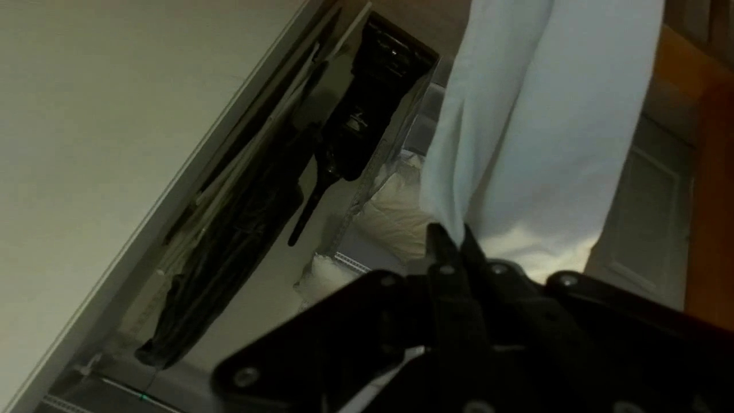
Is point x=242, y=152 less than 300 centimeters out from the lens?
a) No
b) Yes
b
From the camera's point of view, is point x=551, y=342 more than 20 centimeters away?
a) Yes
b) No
b
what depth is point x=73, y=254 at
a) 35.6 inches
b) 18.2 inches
a
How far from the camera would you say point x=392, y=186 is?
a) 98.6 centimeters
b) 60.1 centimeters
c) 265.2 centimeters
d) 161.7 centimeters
d
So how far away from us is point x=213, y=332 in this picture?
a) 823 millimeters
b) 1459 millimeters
b
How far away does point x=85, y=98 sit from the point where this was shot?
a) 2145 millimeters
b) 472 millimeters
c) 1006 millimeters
c
